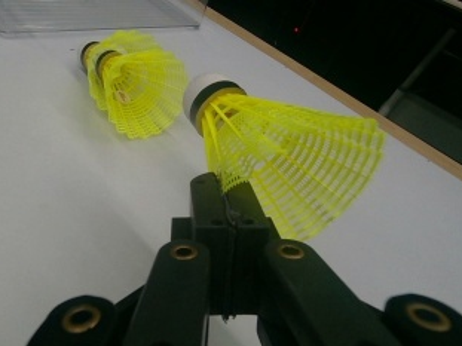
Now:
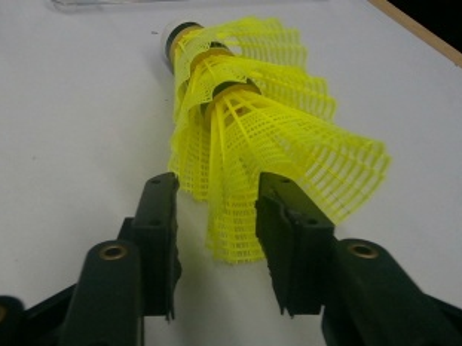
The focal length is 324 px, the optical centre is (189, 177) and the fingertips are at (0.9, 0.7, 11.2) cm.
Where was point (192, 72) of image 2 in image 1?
[97, 70]
